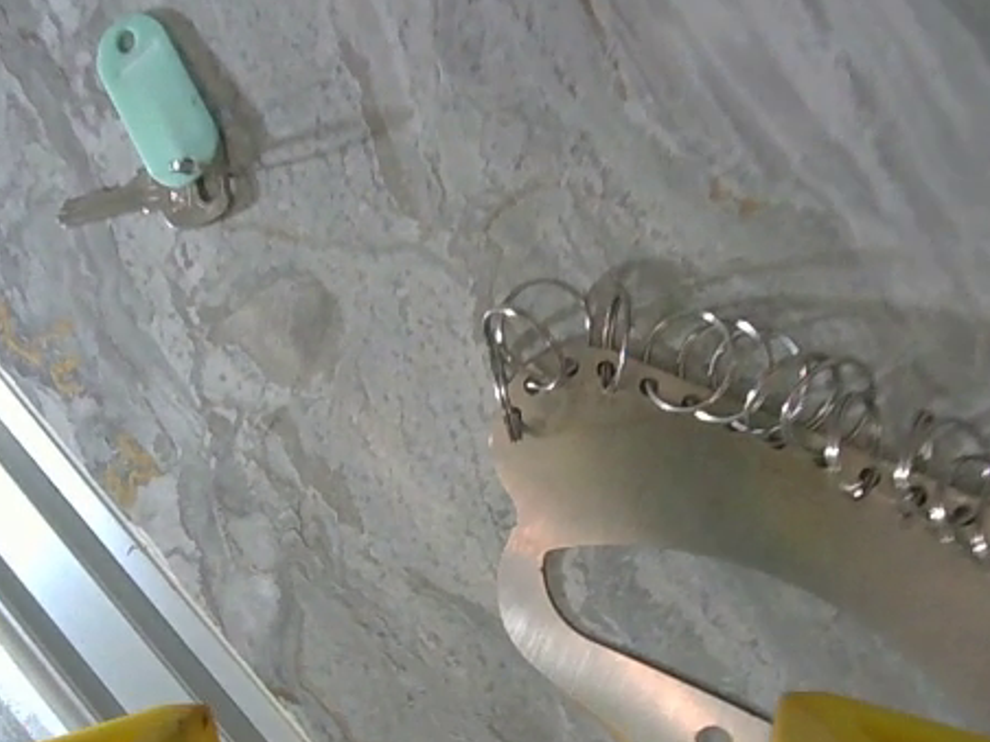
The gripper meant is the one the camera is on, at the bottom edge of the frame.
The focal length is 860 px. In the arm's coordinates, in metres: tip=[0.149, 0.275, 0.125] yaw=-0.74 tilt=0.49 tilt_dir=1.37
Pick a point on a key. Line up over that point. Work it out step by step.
Key: at (160, 97)
Where the gripper would land: (618, 555)
Error right in the image ≈ -0.114 m
Error up in the image ≈ 0.116 m
Image right, in the arm's axes = (cos(yaw), sin(yaw)) = (cos(-0.74), sin(-0.74)) = (0.738, -0.674)
Image up, in the arm's axes = (-sin(yaw), cos(yaw)) = (0.674, 0.738)
Move = error right × image right + error up × image up = -0.114 × (0.738, -0.674) + 0.116 × (0.674, 0.738) = (-0.006, 0.162) m
Target = tip + move = (0.149, 0.275) + (-0.006, 0.162) = (0.143, 0.437) m
Distance to move = √((-0.006)² + 0.162²) = 0.162 m
Already lined up (within 0.02 m)? 0.162 ≥ 0.02, so no
